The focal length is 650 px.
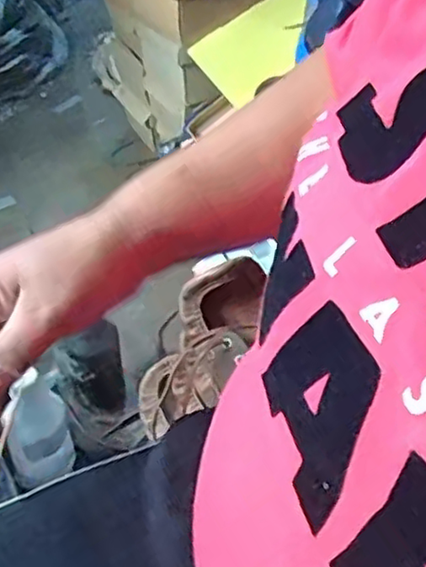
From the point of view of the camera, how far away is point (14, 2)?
151.0 centimetres

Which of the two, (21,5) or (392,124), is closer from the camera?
(392,124)

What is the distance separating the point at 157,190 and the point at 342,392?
0.207m

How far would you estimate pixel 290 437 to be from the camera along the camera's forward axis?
0.205 m

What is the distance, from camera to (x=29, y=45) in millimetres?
1555

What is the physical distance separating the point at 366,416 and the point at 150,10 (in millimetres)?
1167

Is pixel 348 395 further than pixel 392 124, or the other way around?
pixel 392 124

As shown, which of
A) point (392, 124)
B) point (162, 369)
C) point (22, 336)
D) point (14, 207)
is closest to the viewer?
point (392, 124)

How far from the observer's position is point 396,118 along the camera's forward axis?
20.3cm

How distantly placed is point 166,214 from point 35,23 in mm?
1403

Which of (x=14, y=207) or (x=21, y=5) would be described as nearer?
(x=14, y=207)

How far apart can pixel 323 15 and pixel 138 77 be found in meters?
0.745

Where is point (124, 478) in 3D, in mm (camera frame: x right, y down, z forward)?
(-44, 98, 347)

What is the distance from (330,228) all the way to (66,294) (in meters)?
0.183

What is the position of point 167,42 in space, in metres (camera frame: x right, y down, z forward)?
(-0.090, -0.468, 1.245)

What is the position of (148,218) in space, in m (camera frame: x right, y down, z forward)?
(-0.035, -0.036, 0.357)

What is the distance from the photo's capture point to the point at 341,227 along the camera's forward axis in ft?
0.639

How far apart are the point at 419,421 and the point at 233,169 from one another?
23.3 cm

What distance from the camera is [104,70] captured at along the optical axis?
155.2cm

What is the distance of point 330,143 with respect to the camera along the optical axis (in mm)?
232

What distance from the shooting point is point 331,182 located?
0.695 ft

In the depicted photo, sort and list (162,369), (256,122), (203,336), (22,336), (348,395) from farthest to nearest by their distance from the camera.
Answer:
(162,369) > (203,336) > (256,122) > (22,336) > (348,395)

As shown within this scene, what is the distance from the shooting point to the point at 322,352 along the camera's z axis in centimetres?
19.2
